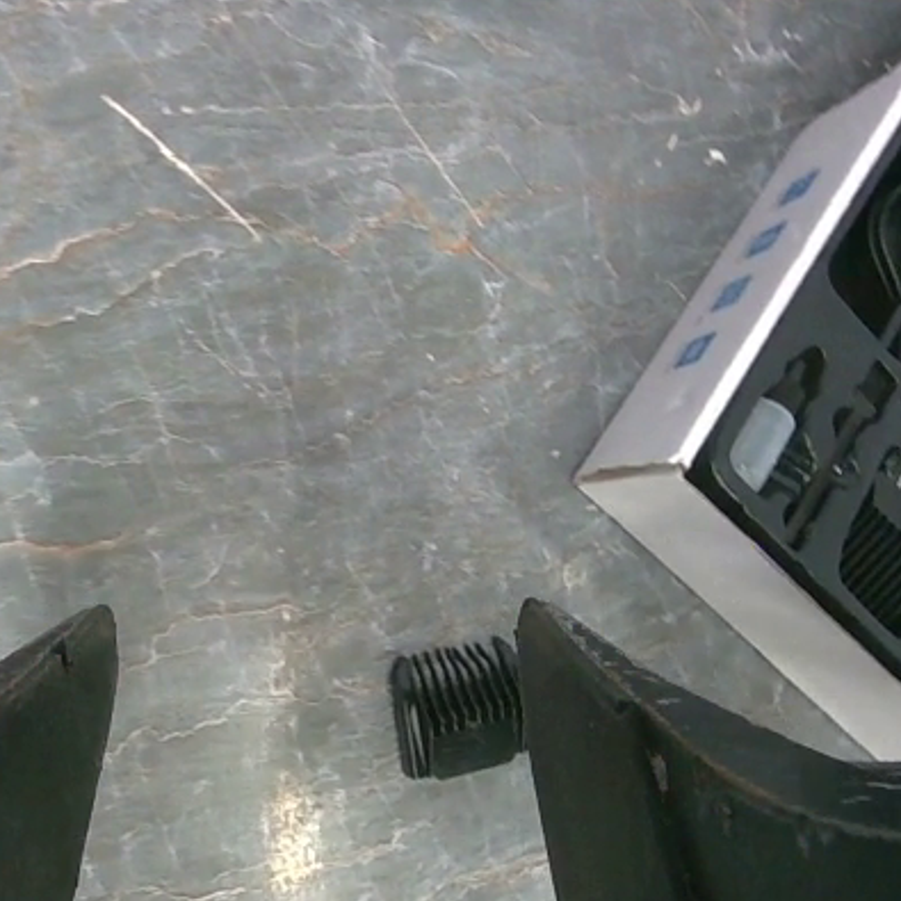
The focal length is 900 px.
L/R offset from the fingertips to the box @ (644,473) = Right by 11 cm
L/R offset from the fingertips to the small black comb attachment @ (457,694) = Right by 5 cm
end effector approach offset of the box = 13 cm
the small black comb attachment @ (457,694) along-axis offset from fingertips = 7 cm
